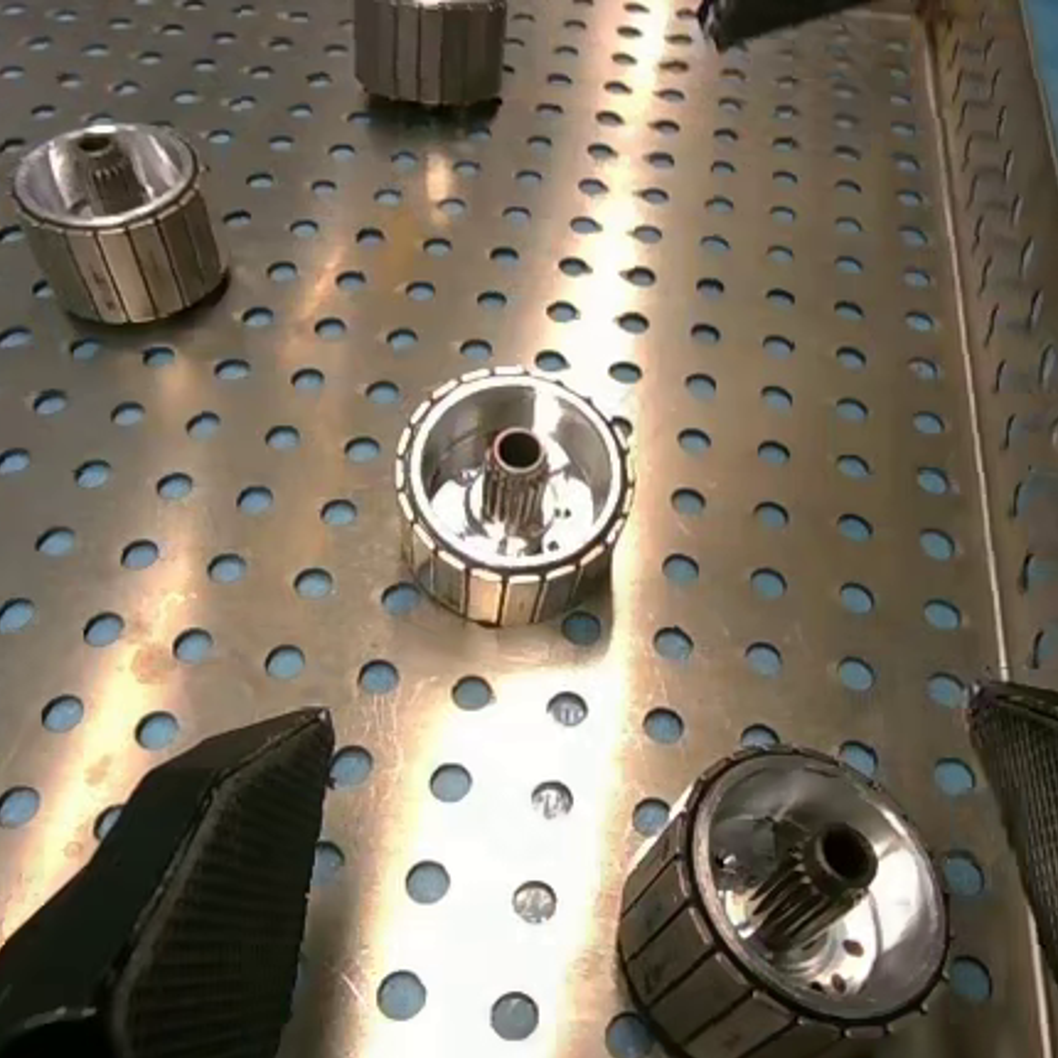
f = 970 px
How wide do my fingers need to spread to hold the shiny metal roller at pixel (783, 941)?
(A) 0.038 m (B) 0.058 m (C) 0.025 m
A

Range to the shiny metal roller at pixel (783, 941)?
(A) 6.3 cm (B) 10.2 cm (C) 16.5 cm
B

